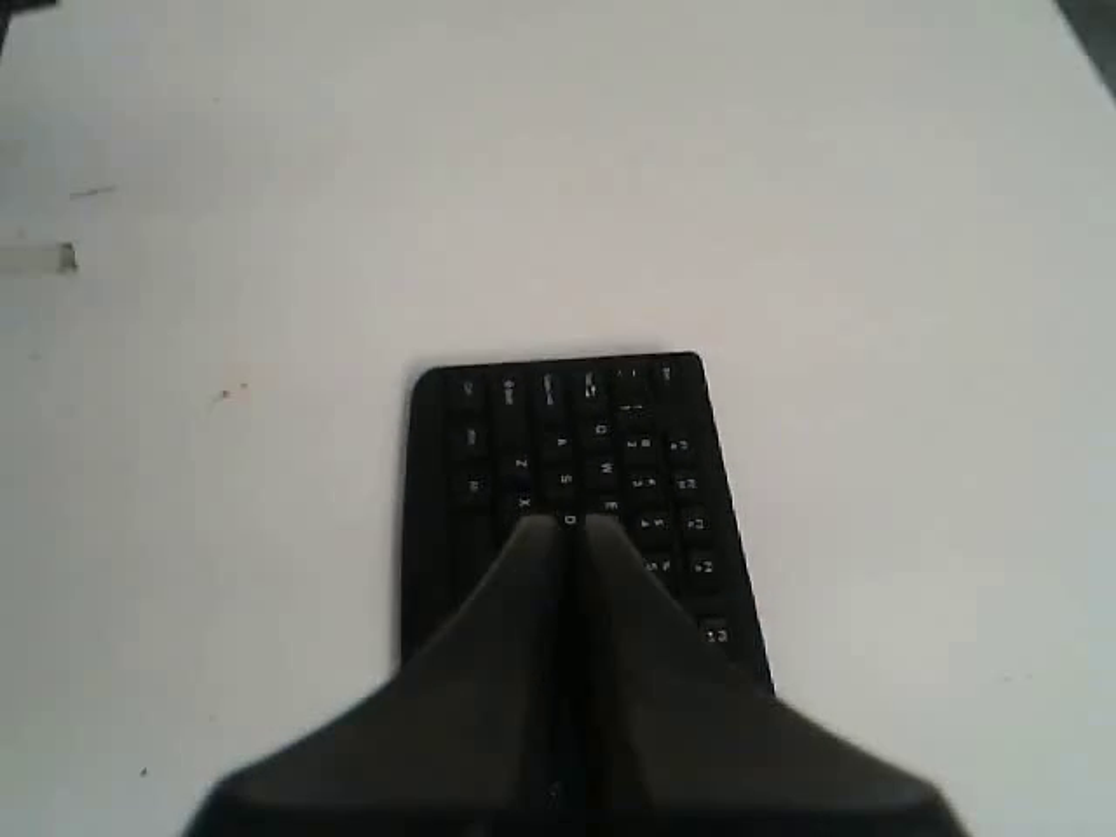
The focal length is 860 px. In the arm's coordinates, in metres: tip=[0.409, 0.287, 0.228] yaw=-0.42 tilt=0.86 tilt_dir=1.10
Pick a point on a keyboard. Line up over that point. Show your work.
Keyboard: at (567, 440)
Going straight down, the gripper lands at: (513, 772)
Error right in the picture ≈ 0.020 m
Error up in the picture ≈ 0.135 m
Picture right, in the arm's axes = (cos(yaw), sin(yaw)) = (cos(-0.42), sin(-0.42)) = (0.913, -0.408)
Picture up, in the arm's axes = (-sin(yaw), cos(yaw)) = (0.408, 0.913)
Move = error right × picture right + error up × picture up = 0.020 × (0.913, -0.408) + 0.135 × (0.408, 0.913) = (0.073, 0.115) m
Target = tip + move = (0.409, 0.287) + (0.073, 0.115) = (0.482, 0.402) m
Distance to move = √(0.073² + 0.115²) = 0.136 m
Lined up before moving (within 0.02 m)? 0.136 ≥ 0.02, so no
